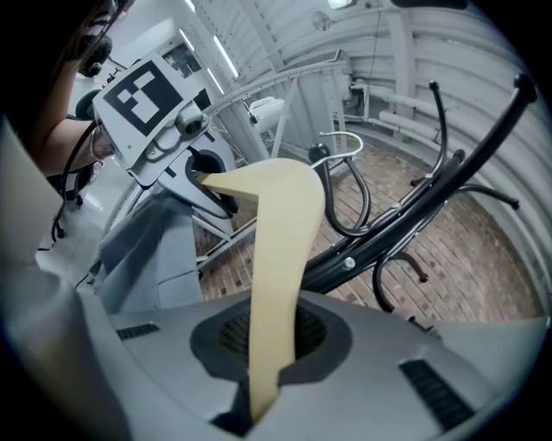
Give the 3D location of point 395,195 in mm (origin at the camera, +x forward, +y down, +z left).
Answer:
(630, -149, -727)

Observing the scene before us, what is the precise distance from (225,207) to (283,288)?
0.403 feet

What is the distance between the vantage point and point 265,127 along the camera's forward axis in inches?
24.26

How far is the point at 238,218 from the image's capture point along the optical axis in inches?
39.57

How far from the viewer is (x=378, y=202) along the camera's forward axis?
0.66 m

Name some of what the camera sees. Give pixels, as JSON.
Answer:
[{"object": "hook", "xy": [347, 152]}]

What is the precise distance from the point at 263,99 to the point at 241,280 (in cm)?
109.6

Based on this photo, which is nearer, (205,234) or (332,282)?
(332,282)

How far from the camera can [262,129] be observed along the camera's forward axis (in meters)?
0.62

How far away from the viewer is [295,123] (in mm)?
879

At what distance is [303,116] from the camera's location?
74.7cm

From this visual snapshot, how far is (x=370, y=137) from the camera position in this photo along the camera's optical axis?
0.99m

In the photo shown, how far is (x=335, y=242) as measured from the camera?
645 mm

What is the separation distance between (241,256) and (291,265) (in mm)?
802

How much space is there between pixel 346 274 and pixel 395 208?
0.320ft

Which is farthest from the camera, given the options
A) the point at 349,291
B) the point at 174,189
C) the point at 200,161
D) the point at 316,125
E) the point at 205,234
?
the point at 205,234

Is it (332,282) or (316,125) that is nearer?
(332,282)

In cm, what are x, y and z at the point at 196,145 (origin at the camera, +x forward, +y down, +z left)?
(12.5, -8.6, 9.3)
